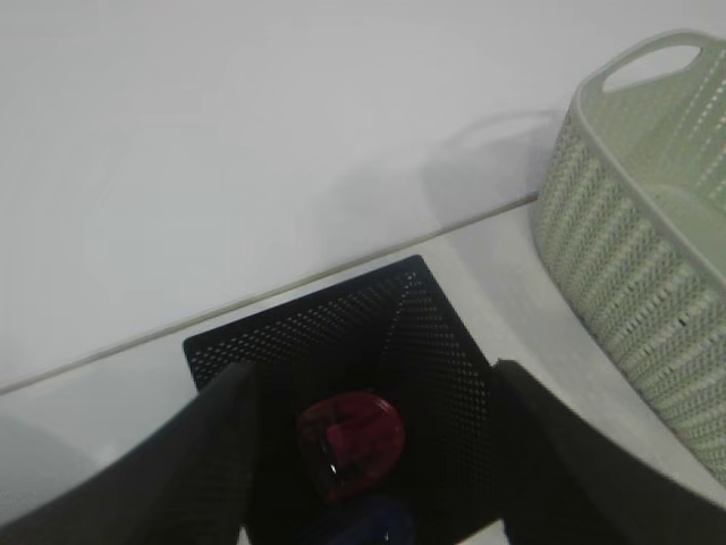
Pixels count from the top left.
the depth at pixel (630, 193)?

22cm.

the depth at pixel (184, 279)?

27cm.

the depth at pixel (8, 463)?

22cm.

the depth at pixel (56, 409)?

23cm.

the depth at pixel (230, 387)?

10cm.

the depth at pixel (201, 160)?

32cm.

